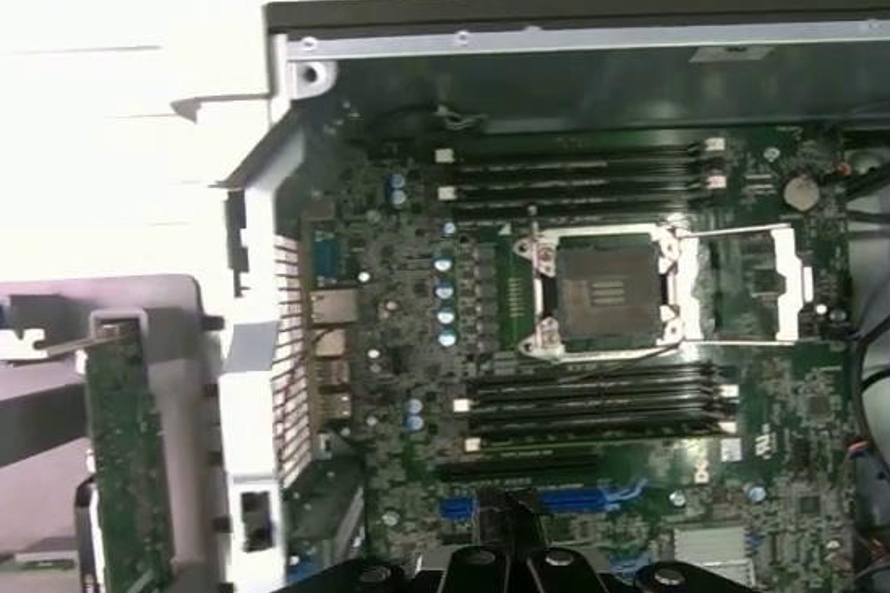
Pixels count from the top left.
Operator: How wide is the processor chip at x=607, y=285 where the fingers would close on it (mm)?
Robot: 58 mm
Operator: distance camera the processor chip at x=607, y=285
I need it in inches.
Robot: 14.1 in
